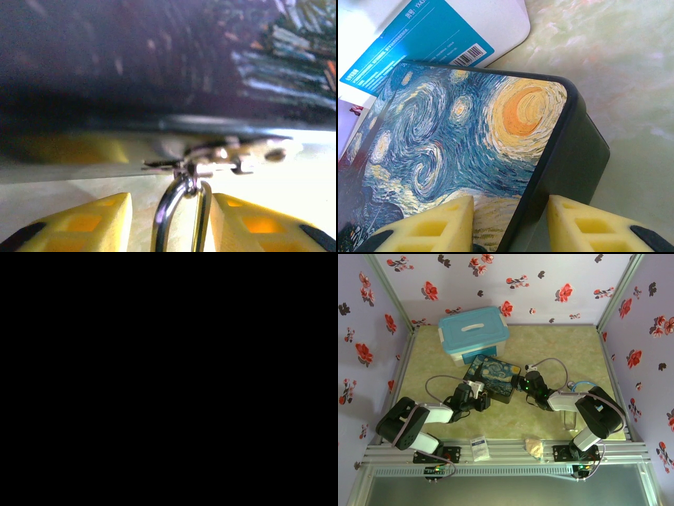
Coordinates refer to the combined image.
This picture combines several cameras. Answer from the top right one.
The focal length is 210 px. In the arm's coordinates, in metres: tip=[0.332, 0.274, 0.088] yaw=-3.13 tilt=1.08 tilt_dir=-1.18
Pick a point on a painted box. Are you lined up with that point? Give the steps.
Painted box: pixel (469, 120)
Spot straight below the gripper: (511, 206)
Error right in the image: about -0.023 m
Error up in the image: about 0.050 m
Image right, in the arm's axes = (cos(yaw), sin(yaw)) = (cos(-3.13), sin(-3.13)) = (-1.000, -0.012)
Image up, in the arm's axes = (-sin(yaw), cos(yaw)) = (0.012, -1.000)
Move = error right * image right + error up * image up = -0.023 * (-1.000, -0.012) + 0.050 * (0.012, -1.000) = (0.024, -0.050) m
New position = tip + move = (0.332, 0.274) + (0.024, -0.050) = (0.356, 0.224) m
Distance to move = sqrt(0.024^2 + (-0.050)^2) = 0.055 m
Lined up (within 0.02 m)? 0.055 >= 0.02, so no
